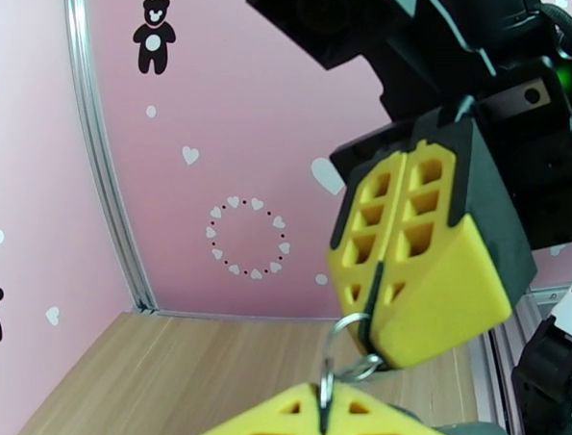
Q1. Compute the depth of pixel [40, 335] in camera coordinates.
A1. around 23.7 inches

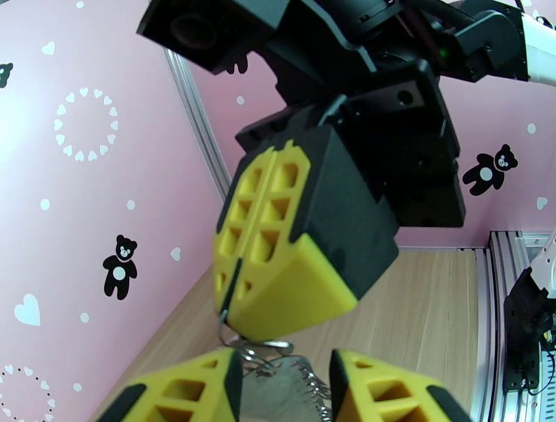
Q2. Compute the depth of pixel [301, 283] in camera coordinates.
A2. around 3.3 inches

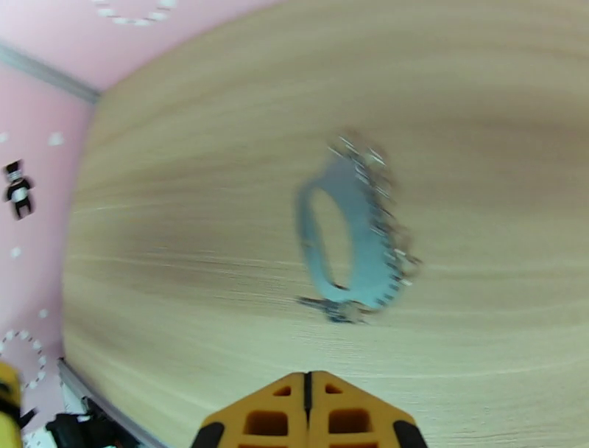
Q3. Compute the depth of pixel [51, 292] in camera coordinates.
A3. around 22.1 inches

